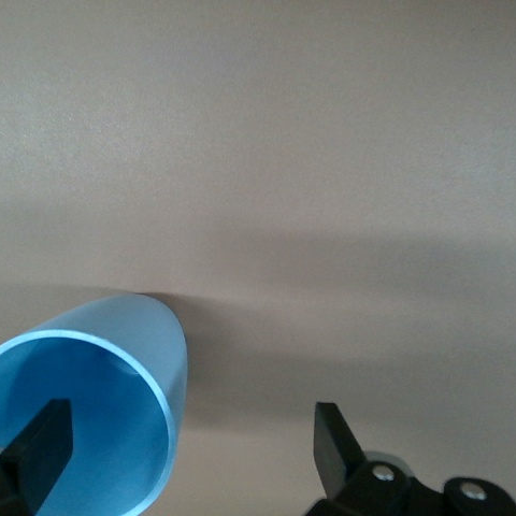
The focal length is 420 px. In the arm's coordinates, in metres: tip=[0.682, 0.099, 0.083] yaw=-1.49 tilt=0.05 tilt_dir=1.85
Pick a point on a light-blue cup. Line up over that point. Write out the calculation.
Light-blue cup: at (129, 424)
Where the gripper would land: (212, 343)
Error right in the picture ≈ -0.039 m
Error up in the picture ≈ -0.029 m
Picture right, in the arm's axes = (cos(yaw), sin(yaw)) = (cos(-1.49), sin(-1.49)) = (0.081, -0.997)
Picture up, in the arm's axes = (-sin(yaw), cos(yaw)) = (0.997, 0.081)
Move = error right × picture right + error up × picture up = -0.039 × (0.081, -0.997) + (-0.029) × (0.997, 0.081) = (-0.032, 0.037) m
Target = tip + move = (0.682, 0.099) + (-0.032, 0.037) = (0.650, 0.136) m
Distance to move = √((-0.032)² + 0.037²) = 0.049 m
Already lined up (within 0.02 m)? 0.049 ≥ 0.02, so no
